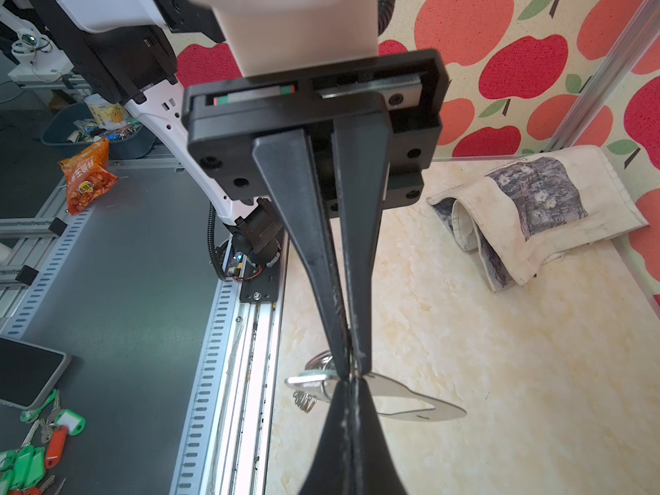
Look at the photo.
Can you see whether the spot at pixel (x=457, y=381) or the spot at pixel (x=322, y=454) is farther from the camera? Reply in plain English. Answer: The farther one is the spot at pixel (x=457, y=381).
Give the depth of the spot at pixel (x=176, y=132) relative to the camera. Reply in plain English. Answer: 36.3 cm from the camera.
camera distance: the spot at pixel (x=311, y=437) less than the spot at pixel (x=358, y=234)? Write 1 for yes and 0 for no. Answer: 0
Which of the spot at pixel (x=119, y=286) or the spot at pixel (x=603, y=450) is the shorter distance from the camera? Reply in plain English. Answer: The spot at pixel (x=603, y=450) is the nearer one.
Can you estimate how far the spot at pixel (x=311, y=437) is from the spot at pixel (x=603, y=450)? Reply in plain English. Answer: About 43.7 cm.
